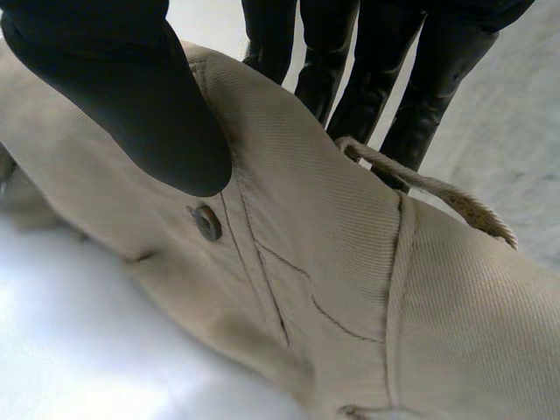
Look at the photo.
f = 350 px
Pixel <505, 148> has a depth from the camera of 53.7 cm.
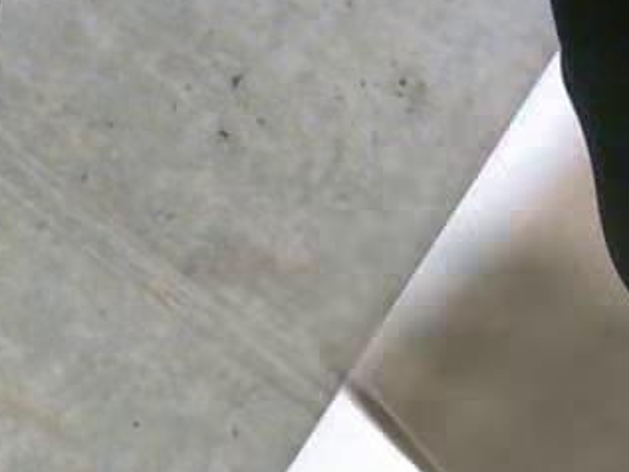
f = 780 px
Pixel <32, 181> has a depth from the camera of 44.9 cm.
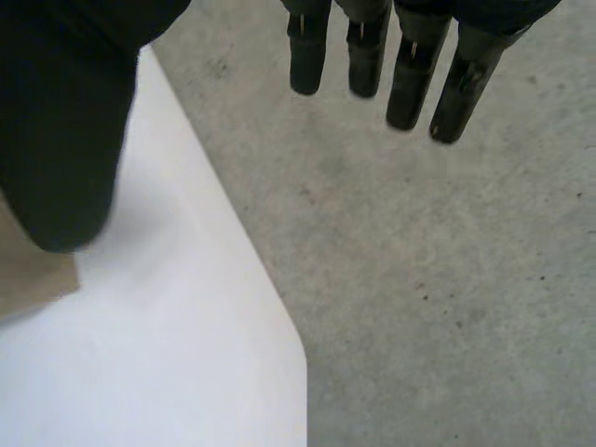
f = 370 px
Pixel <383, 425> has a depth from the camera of 63.8 cm.
